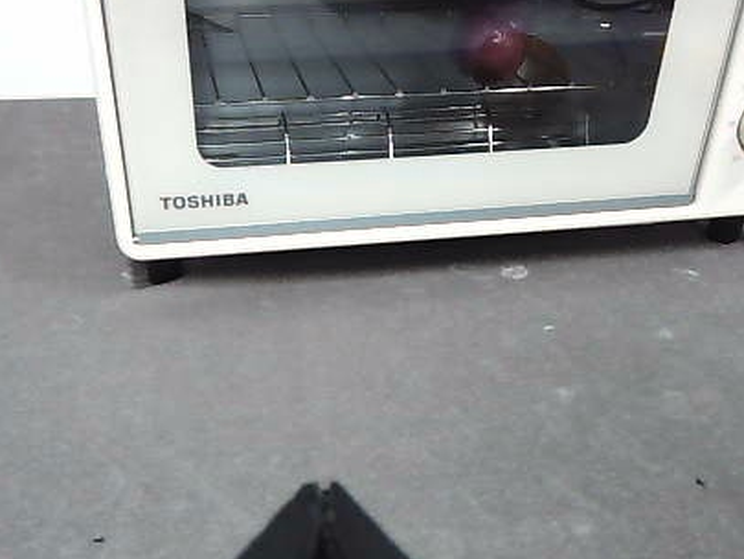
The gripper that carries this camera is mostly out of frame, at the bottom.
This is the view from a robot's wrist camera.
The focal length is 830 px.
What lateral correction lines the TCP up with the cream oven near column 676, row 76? Right: 0.168 meters.
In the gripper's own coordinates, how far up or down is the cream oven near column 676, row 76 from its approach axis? Up: 0.050 meters.
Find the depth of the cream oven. Roughly 0.398 meters.
